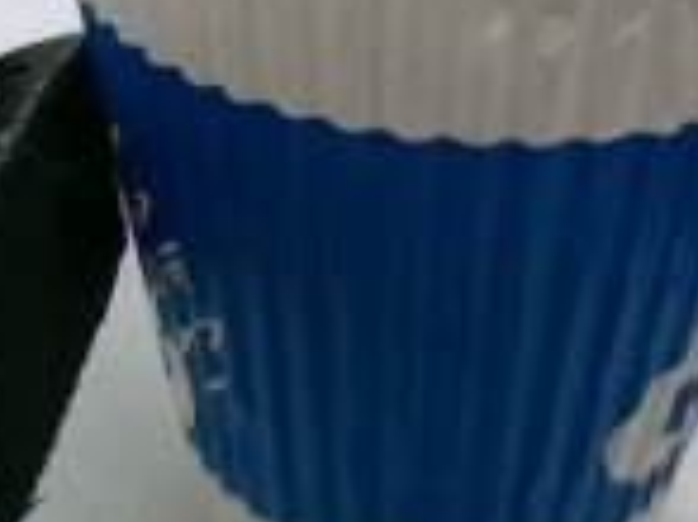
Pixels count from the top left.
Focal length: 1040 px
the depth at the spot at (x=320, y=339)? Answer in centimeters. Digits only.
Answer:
7.8
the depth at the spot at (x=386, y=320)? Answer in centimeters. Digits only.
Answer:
7.5
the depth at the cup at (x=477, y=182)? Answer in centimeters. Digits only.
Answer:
6.6
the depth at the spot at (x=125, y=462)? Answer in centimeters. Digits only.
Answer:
14.1
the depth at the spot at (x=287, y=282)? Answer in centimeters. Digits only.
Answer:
7.6
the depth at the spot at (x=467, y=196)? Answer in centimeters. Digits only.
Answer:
6.7
